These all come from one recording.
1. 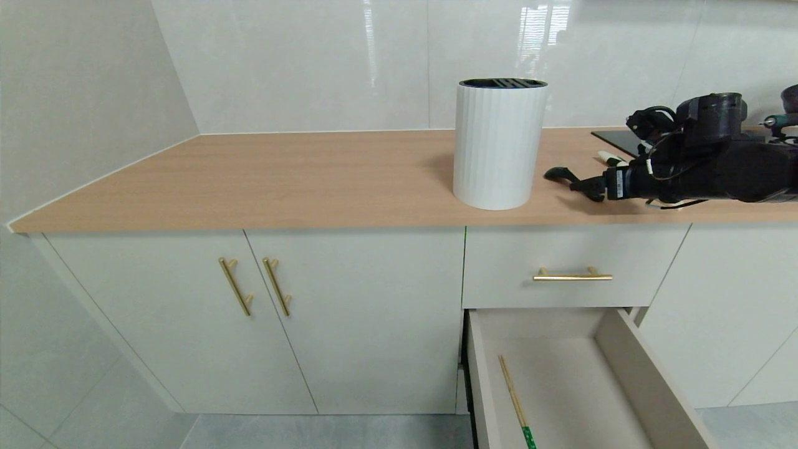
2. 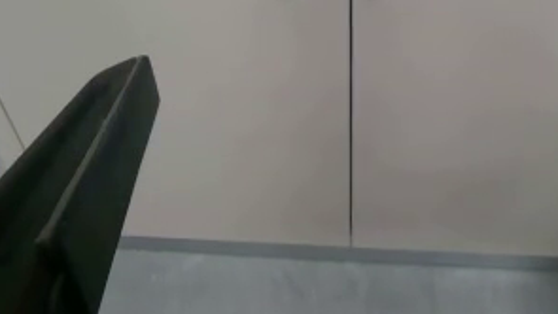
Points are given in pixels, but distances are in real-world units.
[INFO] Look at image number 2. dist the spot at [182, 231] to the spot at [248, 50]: 34cm
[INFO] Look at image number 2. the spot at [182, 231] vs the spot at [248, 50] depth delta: 25cm
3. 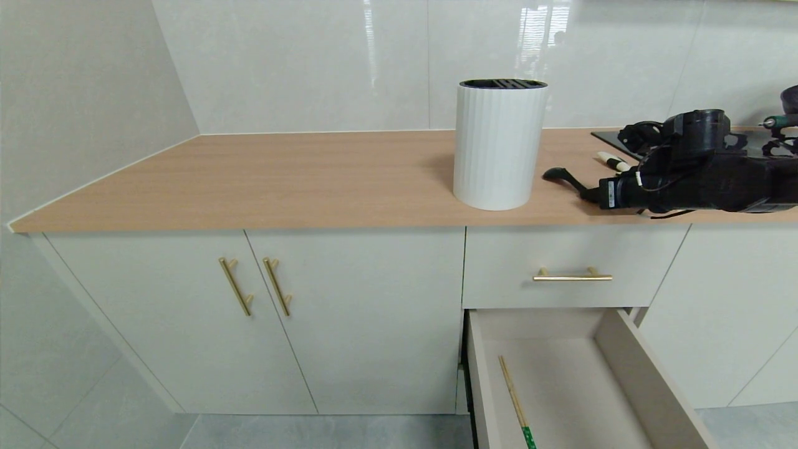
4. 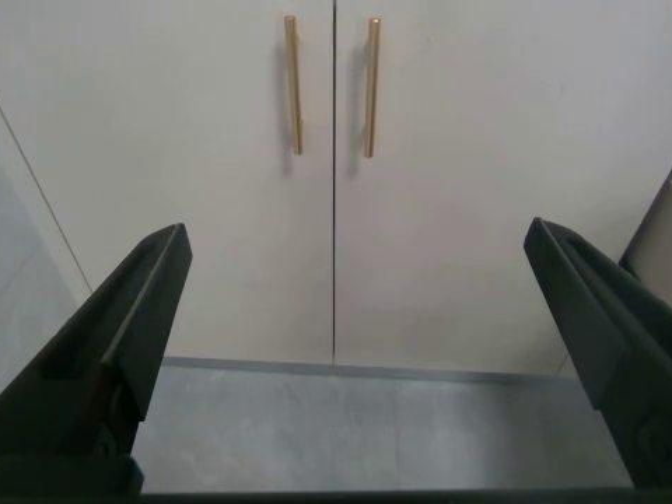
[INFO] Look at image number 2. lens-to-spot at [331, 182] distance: 73cm
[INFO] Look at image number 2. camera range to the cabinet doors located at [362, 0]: 54cm
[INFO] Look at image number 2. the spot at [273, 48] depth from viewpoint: 59cm
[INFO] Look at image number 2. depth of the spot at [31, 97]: 70cm
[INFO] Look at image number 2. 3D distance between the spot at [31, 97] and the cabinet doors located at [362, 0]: 39cm
